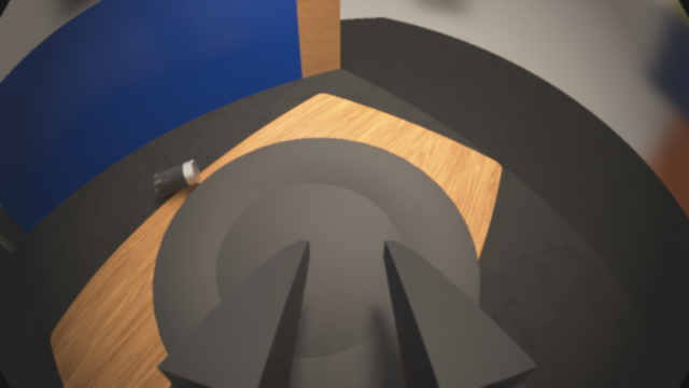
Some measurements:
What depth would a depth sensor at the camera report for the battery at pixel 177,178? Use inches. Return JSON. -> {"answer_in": 8.1}
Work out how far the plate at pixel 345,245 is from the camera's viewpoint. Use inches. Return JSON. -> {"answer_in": 7.2}
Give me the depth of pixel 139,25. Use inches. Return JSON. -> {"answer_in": 10.5}
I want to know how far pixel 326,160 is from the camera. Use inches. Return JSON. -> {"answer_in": 9.3}
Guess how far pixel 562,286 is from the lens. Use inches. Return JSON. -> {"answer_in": 5.9}
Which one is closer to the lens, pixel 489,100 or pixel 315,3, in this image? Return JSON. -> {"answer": "pixel 315,3"}
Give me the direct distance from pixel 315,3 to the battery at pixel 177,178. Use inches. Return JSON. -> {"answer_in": 73.0}
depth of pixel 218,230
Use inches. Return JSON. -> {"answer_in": 7.3}
